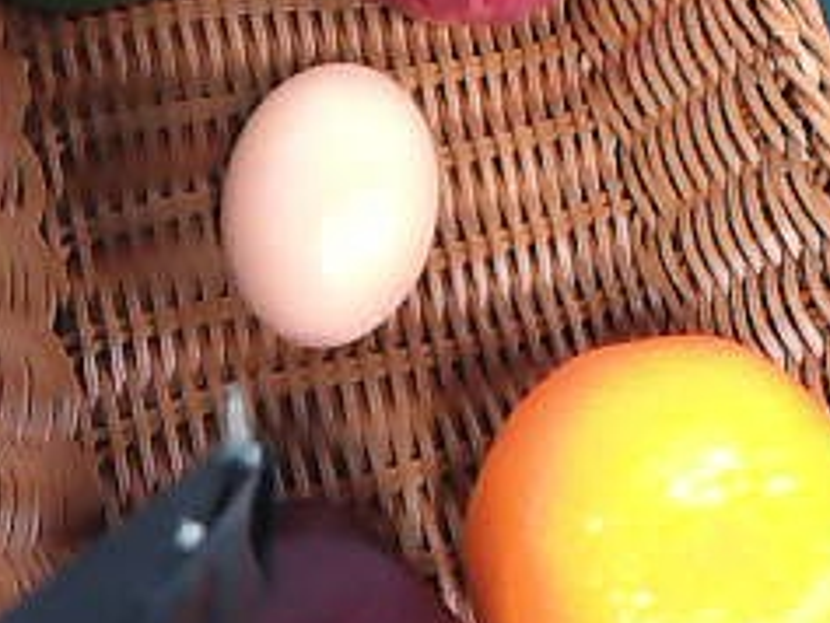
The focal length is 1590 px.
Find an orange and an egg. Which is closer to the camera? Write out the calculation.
Orange: at (674, 558), depth ~ 28.0 cm
Egg: at (330, 166), depth ~ 31.8 cm
Comparison: 28.0 < 31.8
Closer: orange
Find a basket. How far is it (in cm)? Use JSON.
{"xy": [660, 148], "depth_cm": 37.2}
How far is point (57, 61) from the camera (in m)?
0.354
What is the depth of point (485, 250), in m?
0.361
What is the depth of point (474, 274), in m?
0.358
